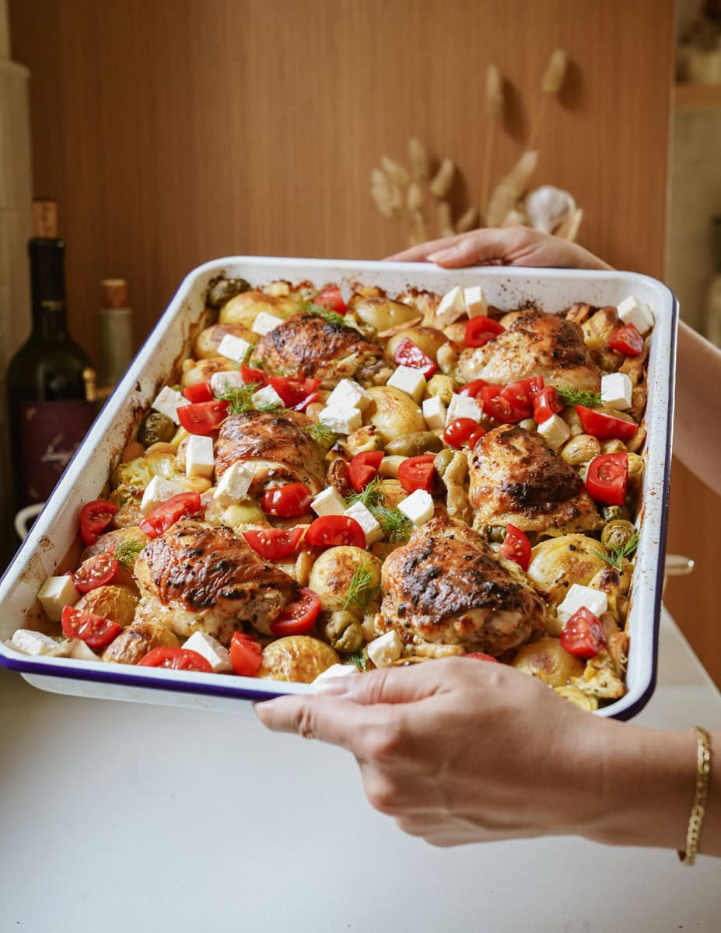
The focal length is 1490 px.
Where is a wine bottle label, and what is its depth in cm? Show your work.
Pixel: (50, 442)
Endpoints: (26, 502), (66, 401)
Size in pixels = sqrt((66 - 26)^2 + (502 - 401)^2) = 109 px
Physical size ≈ 9.3 cm
Depth = focal length * physical size / size in pixels = 1490 * 9.3 / 109 = 127.1 cm
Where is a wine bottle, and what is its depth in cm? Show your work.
Pixel: (47, 374)
Endpoints: (44, 500), (52, 204)
Size in pixels = sqrt((52 - 44)^2 + (500 - 204)^2) = 296 px
Physical size ≈ 25.4 cm
Depth = focal length * physical size / size in pixels = 1490 * 25.4 / 296 = 127.9 cm
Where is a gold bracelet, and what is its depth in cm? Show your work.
Pixel: (698, 796)
Endpoints: (689, 864), (705, 729)
Size in pixels = sqrt((705 - 689)^2 + (864 - 729)^2) = 136 px
Physical size ≈ 6.5 cm
Depth = focal length * physical size / size in pixels = 1490 * 6.5 / 136 = 71.2 cm
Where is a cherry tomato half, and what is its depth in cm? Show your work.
Pixel: (176, 659)
Endpoints: (141, 658), (209, 663)
Size in pixels = sqrt((209 - 141)^2 + (663 - 658)^2) = 68 px
Physical size ≈ 3.5 cm
Depth = focal length * physical size / size in pixels = 1490 * 3.5 / 68 = 76.7 cm
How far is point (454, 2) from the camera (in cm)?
153.4
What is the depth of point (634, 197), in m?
1.61
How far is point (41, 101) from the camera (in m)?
1.55
